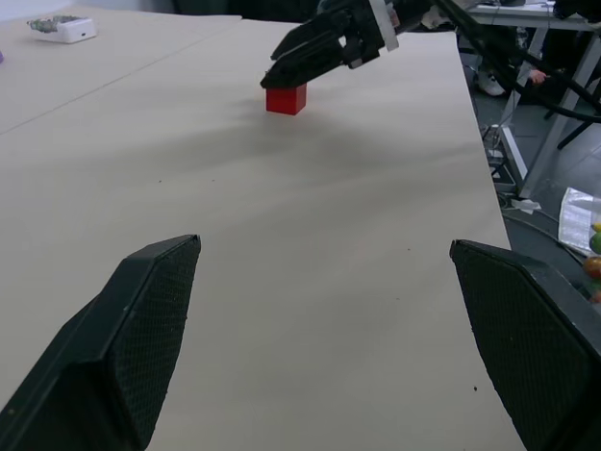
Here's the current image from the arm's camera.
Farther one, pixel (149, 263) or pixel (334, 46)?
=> pixel (334, 46)
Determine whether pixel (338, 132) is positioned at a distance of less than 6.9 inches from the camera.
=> nope
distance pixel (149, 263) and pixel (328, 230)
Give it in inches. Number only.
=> 6.4
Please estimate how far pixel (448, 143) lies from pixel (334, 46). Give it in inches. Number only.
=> 5.0
